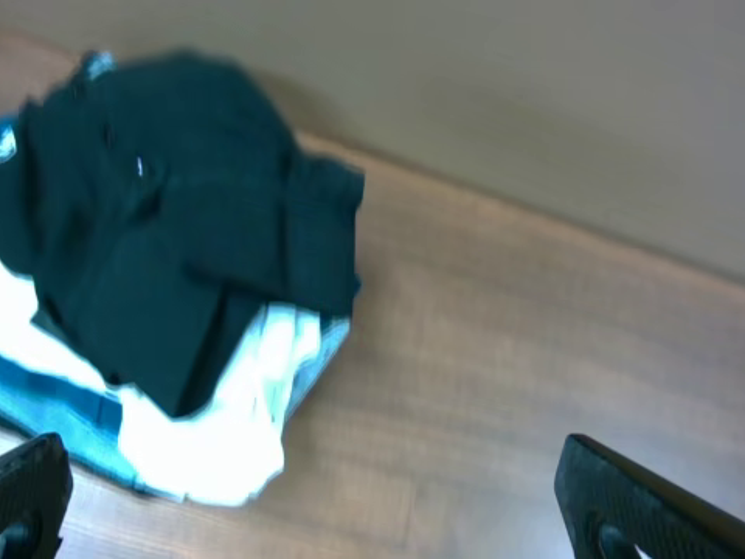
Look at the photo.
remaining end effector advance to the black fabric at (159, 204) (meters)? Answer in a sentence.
Along the tool axis, the black fabric at (159, 204) sits beyond the tool tip by 0.179 meters.

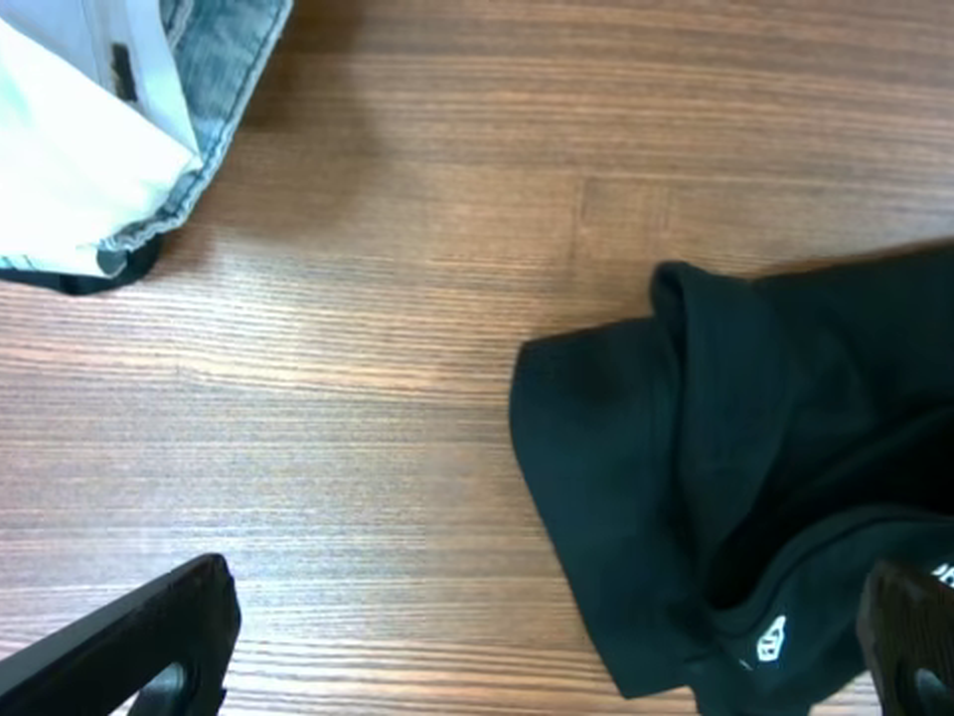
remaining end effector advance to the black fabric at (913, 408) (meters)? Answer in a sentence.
Along the tool axis, the black fabric at (913, 408) sits beyond the tool tip by 0.185 meters.

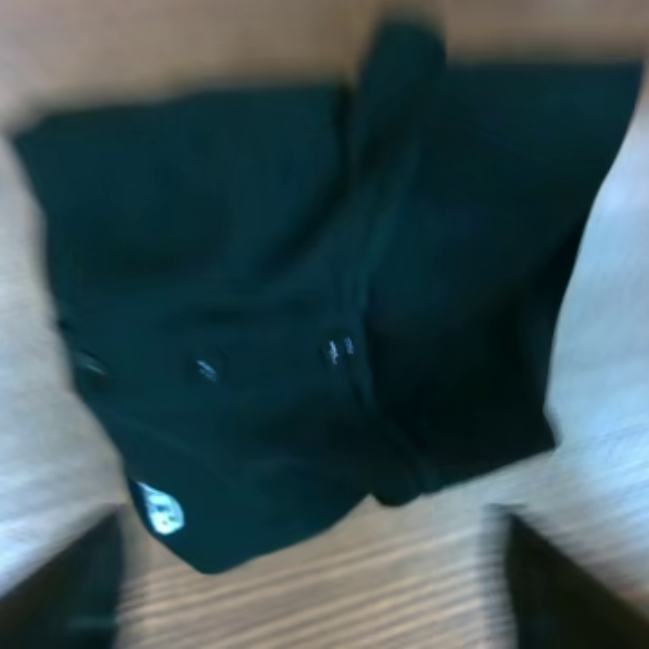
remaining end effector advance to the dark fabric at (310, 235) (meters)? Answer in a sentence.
Along the tool axis, the dark fabric at (310, 235) sits beyond the tool tip by 0.172 meters.

